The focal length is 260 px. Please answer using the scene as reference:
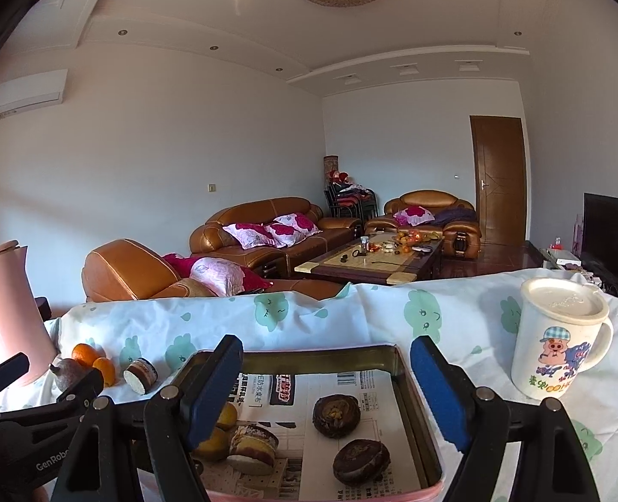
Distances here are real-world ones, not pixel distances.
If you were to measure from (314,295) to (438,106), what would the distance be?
393.7 cm

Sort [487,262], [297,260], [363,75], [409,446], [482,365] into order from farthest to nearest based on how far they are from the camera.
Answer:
[363,75] → [487,262] → [297,260] → [482,365] → [409,446]

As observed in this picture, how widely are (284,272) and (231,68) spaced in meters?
2.80

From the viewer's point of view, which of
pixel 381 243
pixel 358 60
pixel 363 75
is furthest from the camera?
pixel 363 75

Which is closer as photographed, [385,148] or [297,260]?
[297,260]

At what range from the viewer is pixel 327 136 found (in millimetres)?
4634

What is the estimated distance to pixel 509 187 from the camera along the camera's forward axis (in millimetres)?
3190

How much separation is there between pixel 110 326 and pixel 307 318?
11.55 inches

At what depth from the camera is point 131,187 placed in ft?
6.57

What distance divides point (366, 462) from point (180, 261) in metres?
1.57

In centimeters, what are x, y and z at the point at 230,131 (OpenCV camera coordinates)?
(-98.2, -148.8, 294.1)

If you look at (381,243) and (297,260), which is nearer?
(381,243)

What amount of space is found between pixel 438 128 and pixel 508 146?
122.3cm

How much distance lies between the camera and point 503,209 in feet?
10.88

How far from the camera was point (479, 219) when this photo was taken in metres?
3.56

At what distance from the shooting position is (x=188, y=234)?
101.74 inches

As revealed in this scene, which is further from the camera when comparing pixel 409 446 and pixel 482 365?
pixel 482 365

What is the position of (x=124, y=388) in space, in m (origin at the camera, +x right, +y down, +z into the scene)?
(-0.229, 0.160, 0.228)

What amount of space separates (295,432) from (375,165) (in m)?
4.55

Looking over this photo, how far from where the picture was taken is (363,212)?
404.7 centimetres

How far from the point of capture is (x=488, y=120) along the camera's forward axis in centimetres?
309.7

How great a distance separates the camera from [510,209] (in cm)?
325.5

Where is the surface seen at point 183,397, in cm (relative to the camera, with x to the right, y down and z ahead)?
(-4.0, 4.4, 6.5)
